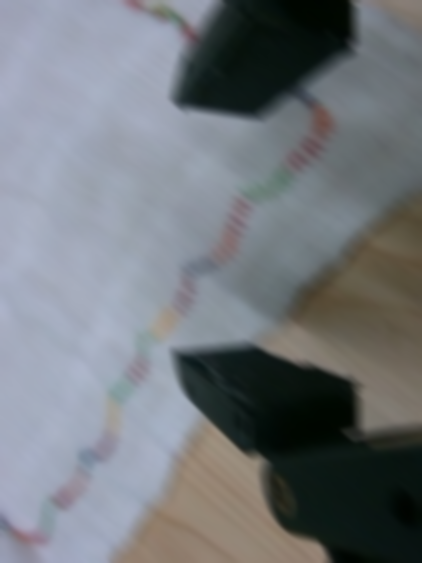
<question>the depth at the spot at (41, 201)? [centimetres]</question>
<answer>Roughly 15.9 centimetres.</answer>
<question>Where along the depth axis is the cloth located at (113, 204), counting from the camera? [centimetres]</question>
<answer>Roughly 14.4 centimetres.</answer>
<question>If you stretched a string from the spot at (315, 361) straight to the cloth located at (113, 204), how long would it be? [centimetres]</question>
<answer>Roughly 9.1 centimetres.</answer>
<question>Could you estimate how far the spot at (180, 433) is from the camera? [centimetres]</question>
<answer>Roughly 14.1 centimetres.</answer>
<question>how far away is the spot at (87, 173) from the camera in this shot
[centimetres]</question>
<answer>Roughly 14.8 centimetres.</answer>
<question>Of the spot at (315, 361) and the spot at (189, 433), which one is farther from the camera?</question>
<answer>The spot at (189, 433).</answer>
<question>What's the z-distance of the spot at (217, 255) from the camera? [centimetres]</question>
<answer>Roughly 12.7 centimetres.</answer>
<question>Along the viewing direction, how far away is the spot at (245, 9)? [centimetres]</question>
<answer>Roughly 6.4 centimetres.</answer>
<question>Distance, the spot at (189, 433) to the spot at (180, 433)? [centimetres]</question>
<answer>Roughly 0.4 centimetres.</answer>
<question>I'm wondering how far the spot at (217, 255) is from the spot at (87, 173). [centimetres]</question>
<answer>Roughly 6.4 centimetres.</answer>
